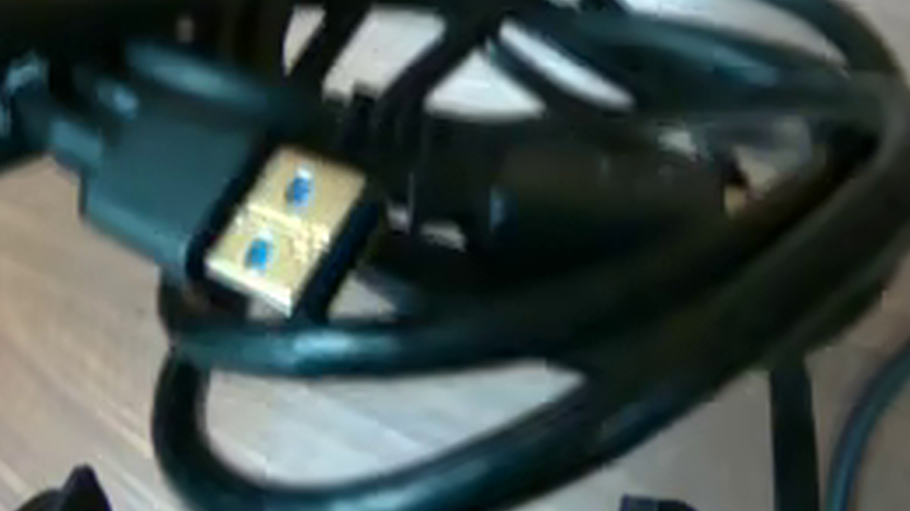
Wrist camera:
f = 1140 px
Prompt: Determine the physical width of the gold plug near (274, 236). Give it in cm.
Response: 1.1 centimetres or so.

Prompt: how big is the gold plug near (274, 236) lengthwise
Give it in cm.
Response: close to 1.7 centimetres

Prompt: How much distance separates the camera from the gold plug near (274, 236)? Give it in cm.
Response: It's roughly 12.5 centimetres from the lens.

